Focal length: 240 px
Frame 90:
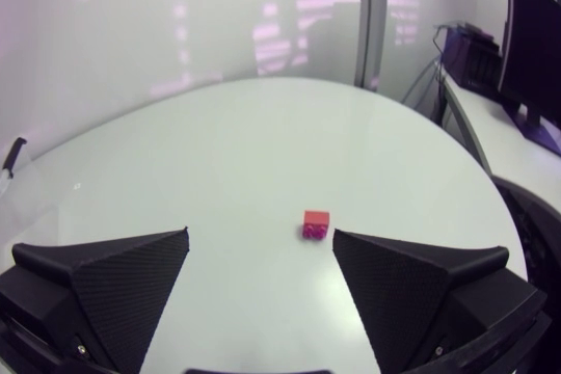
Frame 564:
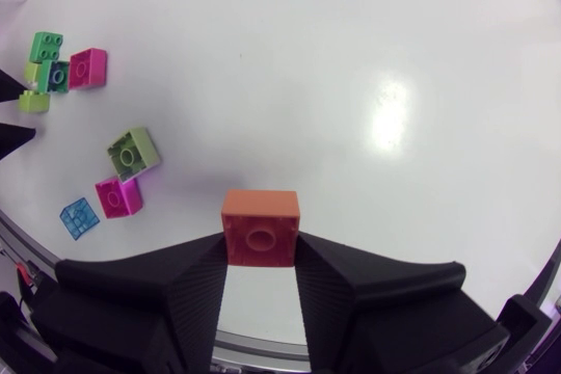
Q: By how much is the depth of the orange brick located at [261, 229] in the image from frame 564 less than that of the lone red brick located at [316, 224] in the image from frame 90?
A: 182 millimeters.
